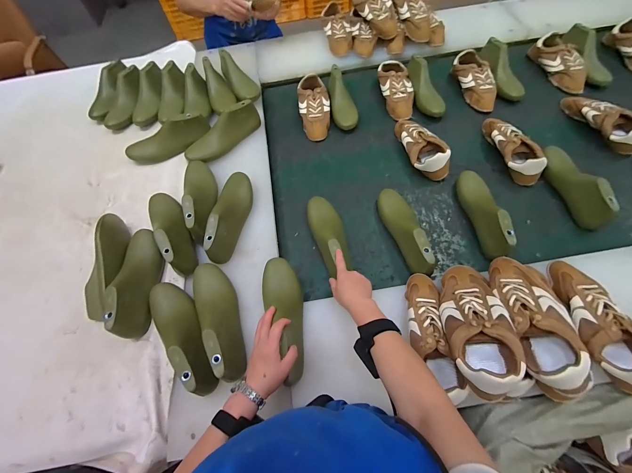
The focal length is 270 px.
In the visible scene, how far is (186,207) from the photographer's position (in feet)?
2.112

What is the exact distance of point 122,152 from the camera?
0.855 meters

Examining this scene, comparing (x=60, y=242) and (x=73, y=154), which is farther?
(x=73, y=154)

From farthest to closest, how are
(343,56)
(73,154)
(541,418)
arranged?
(343,56), (73,154), (541,418)

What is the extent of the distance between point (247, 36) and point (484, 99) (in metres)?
1.055

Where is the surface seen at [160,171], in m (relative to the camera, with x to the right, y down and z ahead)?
(-0.463, -0.194, 0.808)

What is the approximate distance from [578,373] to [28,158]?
1.389 m

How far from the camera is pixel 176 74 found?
92.2 centimetres

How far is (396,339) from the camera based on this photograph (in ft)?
1.341

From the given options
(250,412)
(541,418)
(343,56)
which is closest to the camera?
(250,412)

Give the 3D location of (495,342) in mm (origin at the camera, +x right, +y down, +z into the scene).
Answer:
(309, 184, 467)

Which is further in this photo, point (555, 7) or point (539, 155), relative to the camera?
point (555, 7)

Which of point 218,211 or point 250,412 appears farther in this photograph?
point 218,211

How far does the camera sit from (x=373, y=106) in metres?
0.945

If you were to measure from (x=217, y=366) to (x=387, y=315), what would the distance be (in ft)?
1.140

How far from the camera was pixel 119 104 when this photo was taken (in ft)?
3.033

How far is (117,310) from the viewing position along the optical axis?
554 millimetres

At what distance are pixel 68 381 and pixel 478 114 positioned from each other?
51.51 inches

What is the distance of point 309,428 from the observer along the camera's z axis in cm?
27.9

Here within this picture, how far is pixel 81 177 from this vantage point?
0.803 meters

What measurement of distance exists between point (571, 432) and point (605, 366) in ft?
0.445

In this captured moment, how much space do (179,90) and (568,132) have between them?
49.63 inches

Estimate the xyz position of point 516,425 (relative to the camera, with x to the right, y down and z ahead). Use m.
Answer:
(0.363, 0.343, 0.490)
